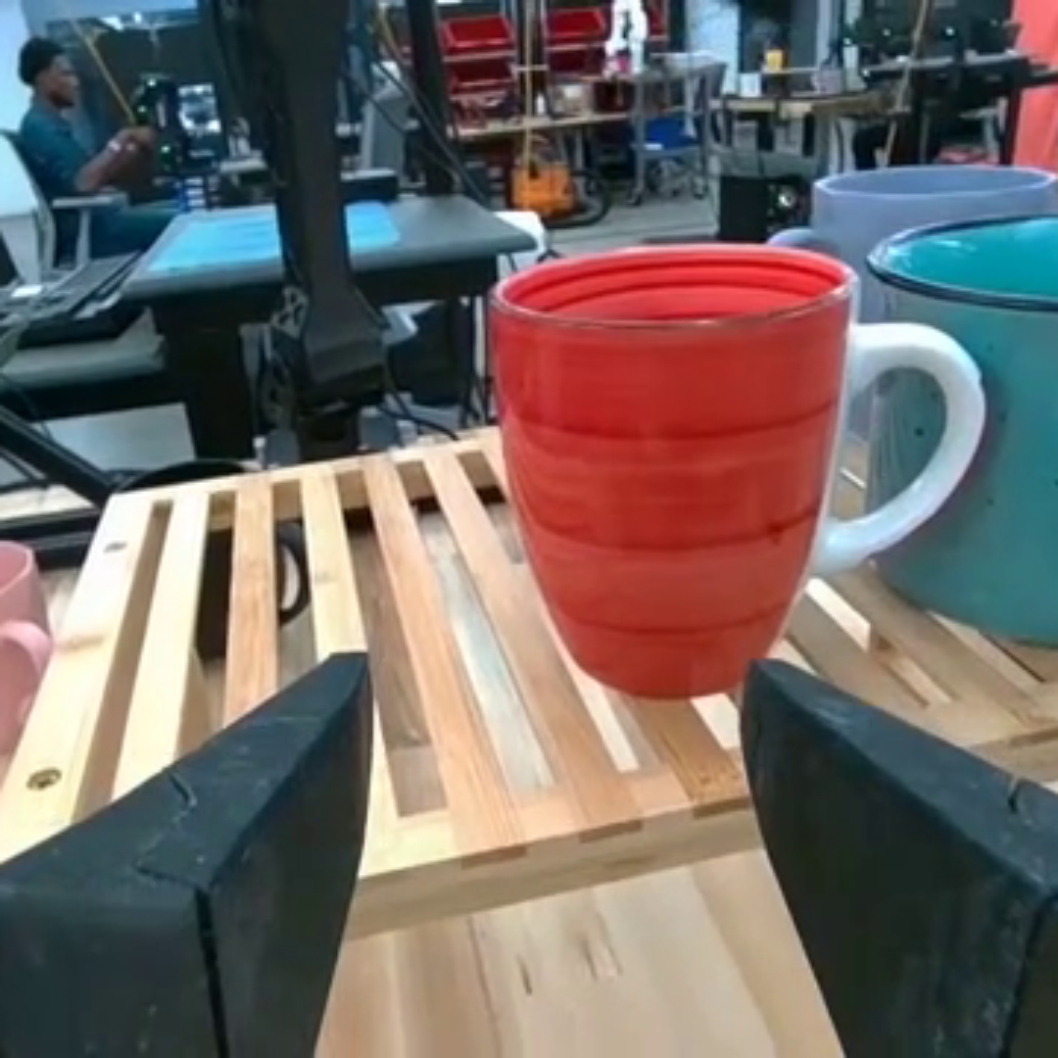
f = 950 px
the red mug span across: 4.7 inches.
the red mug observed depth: 8.6 inches.
